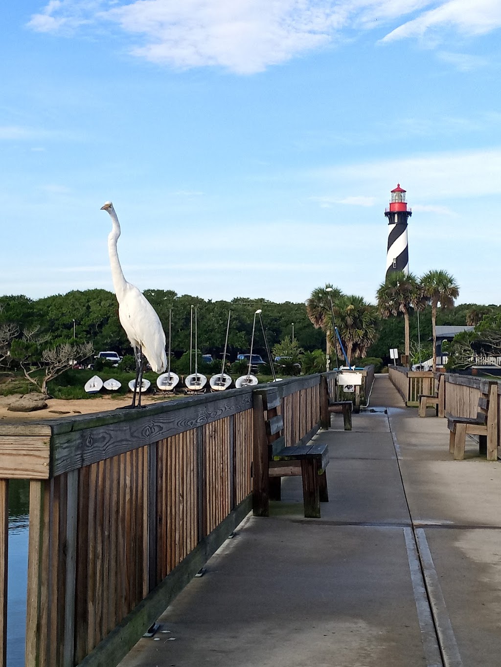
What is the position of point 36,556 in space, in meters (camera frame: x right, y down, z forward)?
(-0.80, 0.83, 2.87)

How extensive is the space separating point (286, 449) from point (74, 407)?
147 ft

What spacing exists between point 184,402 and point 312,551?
1896 millimetres

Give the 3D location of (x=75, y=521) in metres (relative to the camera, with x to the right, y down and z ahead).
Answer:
(-0.71, 0.76, 3.13)

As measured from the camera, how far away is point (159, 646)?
4.09m

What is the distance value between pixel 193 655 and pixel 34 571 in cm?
145

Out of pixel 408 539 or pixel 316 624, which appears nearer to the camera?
pixel 316 624

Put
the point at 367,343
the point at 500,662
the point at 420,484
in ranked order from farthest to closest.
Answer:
the point at 367,343, the point at 420,484, the point at 500,662

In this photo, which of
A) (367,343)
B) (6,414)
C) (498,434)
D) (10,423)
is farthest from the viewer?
(367,343)

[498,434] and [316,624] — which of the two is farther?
[498,434]

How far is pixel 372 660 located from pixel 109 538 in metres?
1.49

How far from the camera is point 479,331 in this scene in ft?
96.2

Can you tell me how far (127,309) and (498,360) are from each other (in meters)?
46.3

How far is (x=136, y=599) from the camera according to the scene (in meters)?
4.05

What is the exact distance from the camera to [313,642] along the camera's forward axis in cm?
416

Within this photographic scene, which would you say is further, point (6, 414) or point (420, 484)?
point (6, 414)

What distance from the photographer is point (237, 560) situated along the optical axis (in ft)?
19.1

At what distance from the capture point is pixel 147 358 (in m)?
8.59

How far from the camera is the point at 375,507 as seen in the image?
7805mm

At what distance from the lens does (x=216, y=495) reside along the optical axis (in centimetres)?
606

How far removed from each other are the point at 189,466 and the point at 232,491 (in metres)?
1.53

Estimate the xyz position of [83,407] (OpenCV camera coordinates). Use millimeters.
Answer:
(-11024, 4874, 50906)

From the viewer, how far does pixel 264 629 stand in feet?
14.3
